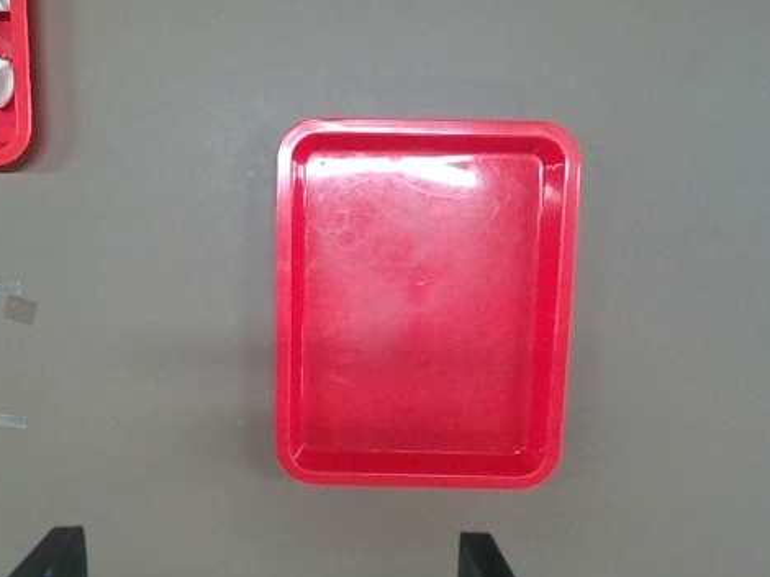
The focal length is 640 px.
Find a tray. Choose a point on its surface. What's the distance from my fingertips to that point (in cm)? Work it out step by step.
Where the fingertips would meet: pixel (278, 545), depth ≈ 16.4 cm
Tray: pixel (426, 230), depth ≈ 58.4 cm
Ahead = object depth - fingertip depth = 58.4 - 16.4 = 42.0 cm
Right of the fingertips ≈ 10.9 cm
Down from the fingertips ≈ -13.7 cm
Distance = √(ahead² + right² + down²) = √(42.0² + 10.9² + (-13.7)²) = 45.5 cm
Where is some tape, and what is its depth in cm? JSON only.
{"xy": [5, 422], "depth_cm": 62.4}
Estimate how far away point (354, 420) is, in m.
0.610
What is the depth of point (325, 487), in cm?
62.3
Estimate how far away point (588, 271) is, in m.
0.585
